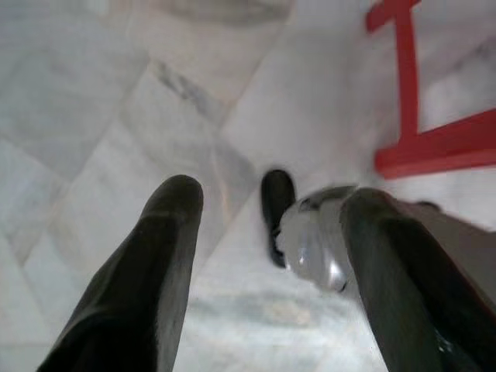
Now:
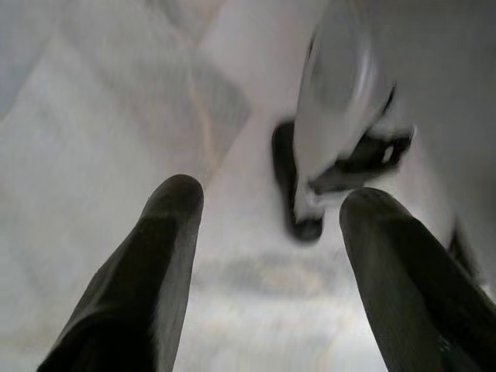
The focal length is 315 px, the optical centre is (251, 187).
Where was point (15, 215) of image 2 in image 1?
[77, 253]
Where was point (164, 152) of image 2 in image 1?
hidden
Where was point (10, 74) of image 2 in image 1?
[79, 148]
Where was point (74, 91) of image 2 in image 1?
[125, 162]
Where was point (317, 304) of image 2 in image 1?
[306, 333]
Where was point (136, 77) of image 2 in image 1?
[172, 153]
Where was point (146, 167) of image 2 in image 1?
hidden
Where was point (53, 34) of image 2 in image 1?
[112, 119]
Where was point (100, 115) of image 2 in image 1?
[144, 181]
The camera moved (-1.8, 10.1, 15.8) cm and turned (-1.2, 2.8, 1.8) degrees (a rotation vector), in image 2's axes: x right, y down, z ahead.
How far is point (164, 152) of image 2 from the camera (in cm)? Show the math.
Same point in image 1: hidden, so can't triangulate
Estimated depth: about 53.1 cm
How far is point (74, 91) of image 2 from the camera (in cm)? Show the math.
Same point in image 1: (125, 162)
Lens distortion: small
Without the rotation = (125, 162) rotated by (1.2, -2.8, -1.8) degrees = (106, 159)
Disparity in y = 159 - 91 = 68 px
Pixels from centre = 159 - 187 = -28 px
Depth = (focal length * move down - pixels from centre * move ahead) / disparity = (315 * 10.1 - (-28) * 15.8) / 68 = (3181.5 - (-442.4)) / 68 = 3623.9 / 68 = 53.3 cm
